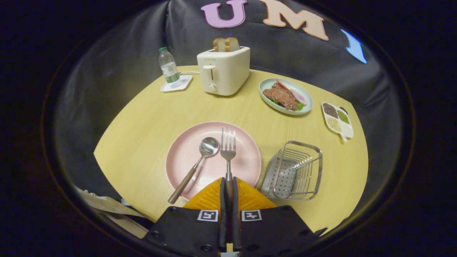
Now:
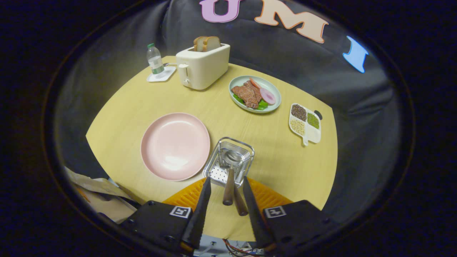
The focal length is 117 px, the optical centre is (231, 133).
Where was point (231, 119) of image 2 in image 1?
[272, 124]
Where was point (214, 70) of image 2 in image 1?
[240, 73]
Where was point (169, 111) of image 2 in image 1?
[196, 120]
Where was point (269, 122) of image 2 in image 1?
[308, 123]
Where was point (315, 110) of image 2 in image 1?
[340, 107]
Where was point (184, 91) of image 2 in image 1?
[208, 99]
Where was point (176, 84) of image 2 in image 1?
[198, 92]
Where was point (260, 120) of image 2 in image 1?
[299, 122]
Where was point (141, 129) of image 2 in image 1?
[163, 143]
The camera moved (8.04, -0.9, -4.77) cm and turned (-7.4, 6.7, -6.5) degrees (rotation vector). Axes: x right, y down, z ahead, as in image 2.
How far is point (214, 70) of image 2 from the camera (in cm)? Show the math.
In image 1: (240, 73)
Lens distortion: too large to triangulate
Depth ≈ 35.8 cm
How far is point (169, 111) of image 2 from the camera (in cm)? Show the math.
In image 1: (196, 120)
Lens distortion: too large to triangulate
Depth ≈ 35.4 cm
